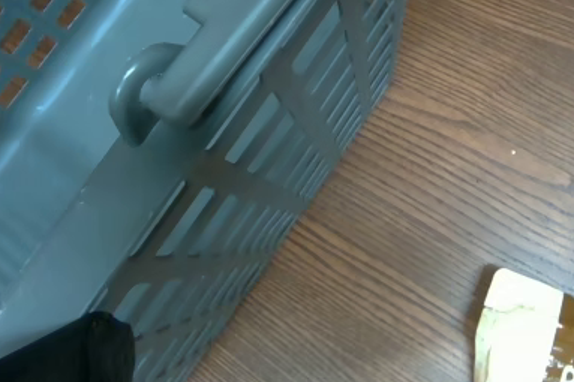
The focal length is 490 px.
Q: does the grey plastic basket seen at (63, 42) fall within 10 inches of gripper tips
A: No.
